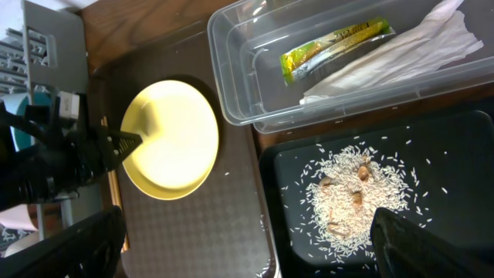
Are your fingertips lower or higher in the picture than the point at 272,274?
higher
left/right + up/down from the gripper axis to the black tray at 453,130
right by 23.3 cm, down by 3.7 cm
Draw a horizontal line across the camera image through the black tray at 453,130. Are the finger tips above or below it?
below
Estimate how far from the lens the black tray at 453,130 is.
about 27.8 cm
